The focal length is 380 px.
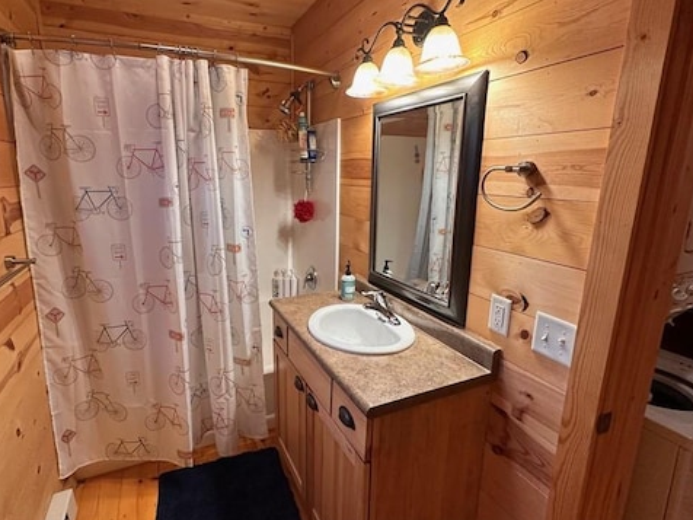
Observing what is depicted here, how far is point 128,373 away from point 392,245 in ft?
4.61

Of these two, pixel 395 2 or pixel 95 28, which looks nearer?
pixel 395 2

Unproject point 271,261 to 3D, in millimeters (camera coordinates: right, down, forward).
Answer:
(-512, 11, 2479)

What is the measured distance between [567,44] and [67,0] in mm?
2237

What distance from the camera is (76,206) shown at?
60.1 inches

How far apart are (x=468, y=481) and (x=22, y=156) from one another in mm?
2037

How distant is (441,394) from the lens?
110 centimetres

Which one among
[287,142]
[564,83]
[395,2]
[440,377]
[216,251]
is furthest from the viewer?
[287,142]

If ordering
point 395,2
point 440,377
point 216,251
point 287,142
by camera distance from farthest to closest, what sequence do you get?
point 287,142 → point 216,251 → point 395,2 → point 440,377

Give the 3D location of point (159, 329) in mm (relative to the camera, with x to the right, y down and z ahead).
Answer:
(-912, 339, 1758)

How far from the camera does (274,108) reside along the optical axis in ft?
7.65

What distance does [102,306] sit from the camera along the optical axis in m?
1.65

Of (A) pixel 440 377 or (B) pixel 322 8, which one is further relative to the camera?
(B) pixel 322 8

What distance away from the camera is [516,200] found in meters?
1.08

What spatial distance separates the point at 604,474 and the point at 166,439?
1.82 metres

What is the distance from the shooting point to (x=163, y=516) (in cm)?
162

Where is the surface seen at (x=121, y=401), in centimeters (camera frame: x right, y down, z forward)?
(-112, 70, 178)

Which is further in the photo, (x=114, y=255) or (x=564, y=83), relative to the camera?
(x=114, y=255)

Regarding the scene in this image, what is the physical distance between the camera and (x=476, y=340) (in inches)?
48.6

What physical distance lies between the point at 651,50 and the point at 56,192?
197 centimetres

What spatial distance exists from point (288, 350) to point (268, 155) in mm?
1317

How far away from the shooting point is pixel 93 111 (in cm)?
150

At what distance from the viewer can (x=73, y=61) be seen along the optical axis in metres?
1.44
